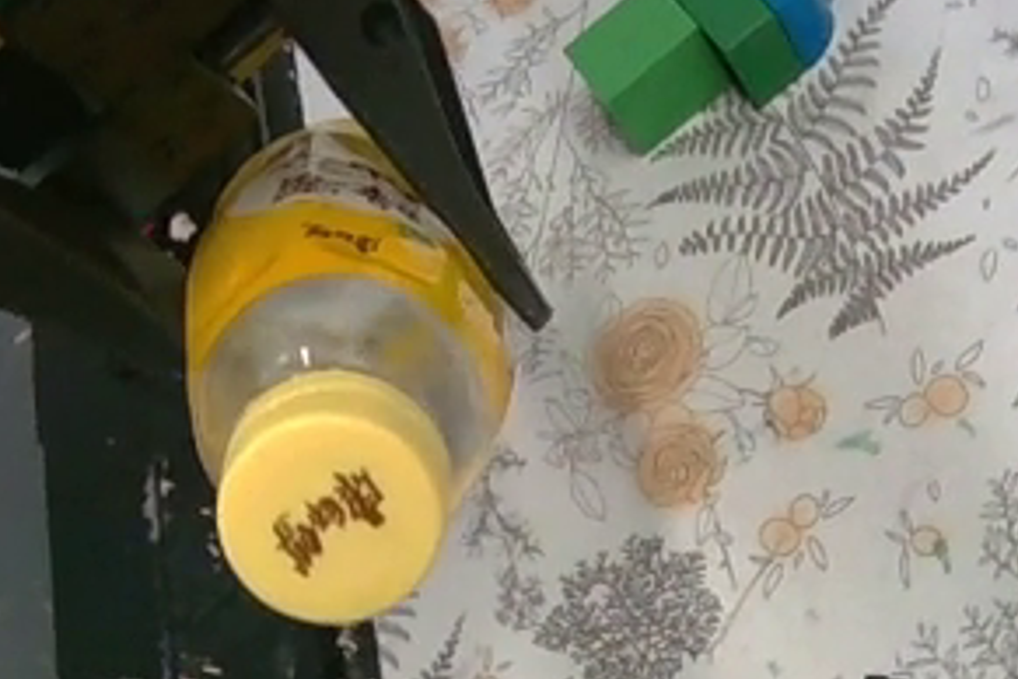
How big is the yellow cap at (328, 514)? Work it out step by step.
Real size ~ 3.3 cm
Opposite edges: (294, 618), (373, 379)
Size in pixels = sqrt((373 - 294)**2 + (618 - 379)**2) = 252 px
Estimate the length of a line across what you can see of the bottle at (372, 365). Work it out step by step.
Real size ~ 5.5 cm
Opposite edges: (189, 409), (502, 334)
Size in pixels = sqrt((502 - 189)**2 + (409 - 334)**2) = 322 px
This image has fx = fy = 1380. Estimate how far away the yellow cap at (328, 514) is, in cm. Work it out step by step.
Distance = focal length * real size / size in pixels = 1380 * 3.3 / 252 = 18.1 cm
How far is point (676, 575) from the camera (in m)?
0.411
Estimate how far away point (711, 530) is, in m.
0.409
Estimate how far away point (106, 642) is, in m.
0.519
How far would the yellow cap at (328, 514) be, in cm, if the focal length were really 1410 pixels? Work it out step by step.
Distance = focal length * real size / size in pixels = 1410 * 3.3 / 252 = 18.5 cm
